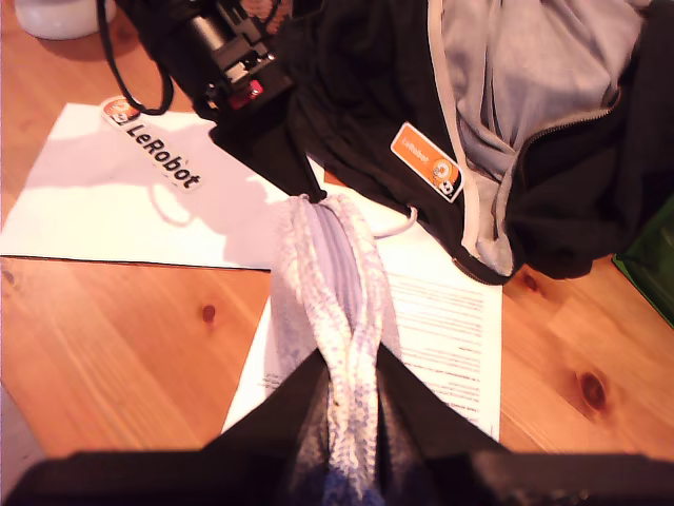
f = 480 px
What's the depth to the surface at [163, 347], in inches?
15.7 inches.

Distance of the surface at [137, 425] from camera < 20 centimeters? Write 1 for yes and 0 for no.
0

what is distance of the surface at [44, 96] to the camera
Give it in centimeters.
56.2 centimeters.

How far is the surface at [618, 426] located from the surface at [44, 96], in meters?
0.683 meters.

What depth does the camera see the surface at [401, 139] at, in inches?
21.3 inches.

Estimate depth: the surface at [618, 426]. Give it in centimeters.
38.9 centimeters.

